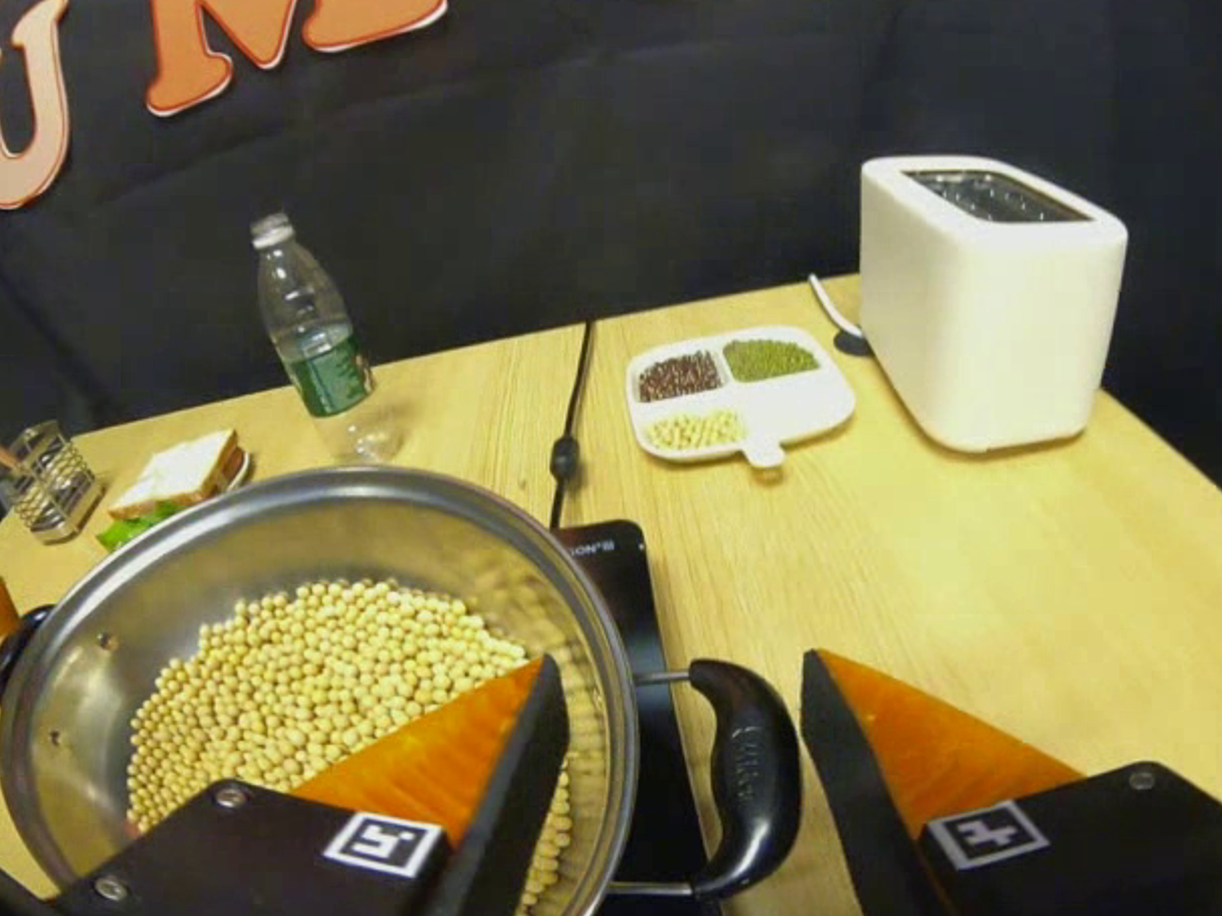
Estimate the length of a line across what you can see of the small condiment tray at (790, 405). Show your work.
Real size ≈ 15.1 cm
Opposite edges: (632, 423), (843, 380)
Size in pixels = √((843 - 632)² + (423 - 380)²) = 215 px
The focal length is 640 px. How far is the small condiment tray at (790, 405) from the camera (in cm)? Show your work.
Distance from the camera = focal length · real size / size in pixels = 640 · 15.1 / 215 = 44.9 cm
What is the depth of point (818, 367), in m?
0.461
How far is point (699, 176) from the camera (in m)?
0.637
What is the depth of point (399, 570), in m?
0.248
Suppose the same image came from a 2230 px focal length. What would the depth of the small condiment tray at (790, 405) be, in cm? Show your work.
Distance from the camera = focal length · real size / size in pixels = 2230 · 15.1 / 215 = 156.6 cm
